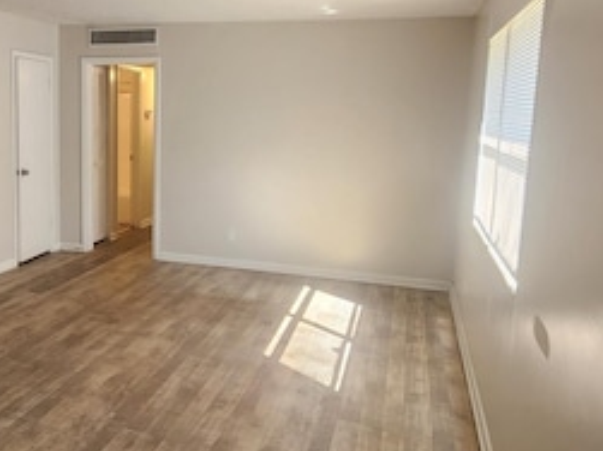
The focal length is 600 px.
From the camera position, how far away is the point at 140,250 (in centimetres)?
619

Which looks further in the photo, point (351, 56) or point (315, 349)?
point (351, 56)

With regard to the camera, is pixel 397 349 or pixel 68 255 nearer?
pixel 397 349

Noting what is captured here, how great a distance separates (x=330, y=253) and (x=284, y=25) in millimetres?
2115

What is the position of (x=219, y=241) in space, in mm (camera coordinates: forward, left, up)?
(5811, 843, -146)

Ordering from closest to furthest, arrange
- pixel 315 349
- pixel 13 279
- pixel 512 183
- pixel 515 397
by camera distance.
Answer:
pixel 515 397, pixel 512 183, pixel 315 349, pixel 13 279

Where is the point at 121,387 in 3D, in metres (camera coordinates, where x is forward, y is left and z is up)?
(3.16, 1.00, -0.88)

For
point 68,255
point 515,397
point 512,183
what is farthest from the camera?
point 68,255

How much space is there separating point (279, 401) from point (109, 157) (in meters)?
4.11

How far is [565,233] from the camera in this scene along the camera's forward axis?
187 centimetres

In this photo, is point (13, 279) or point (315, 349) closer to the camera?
point (315, 349)

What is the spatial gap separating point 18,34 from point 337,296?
11.9 feet

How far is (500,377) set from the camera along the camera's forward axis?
2.71 metres

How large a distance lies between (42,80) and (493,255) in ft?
14.4

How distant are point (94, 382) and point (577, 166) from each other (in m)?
2.55

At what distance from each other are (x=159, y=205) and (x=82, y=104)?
4.25 ft

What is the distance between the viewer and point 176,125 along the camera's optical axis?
5.61 m

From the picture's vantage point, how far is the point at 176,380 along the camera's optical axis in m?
3.32

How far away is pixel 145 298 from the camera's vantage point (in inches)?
184

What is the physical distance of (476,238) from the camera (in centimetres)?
397

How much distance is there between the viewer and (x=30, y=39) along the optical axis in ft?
16.7

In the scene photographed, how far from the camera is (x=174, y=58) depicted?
5.46 meters

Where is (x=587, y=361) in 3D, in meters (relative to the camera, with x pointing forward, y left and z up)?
(1.62, -0.66, -0.32)
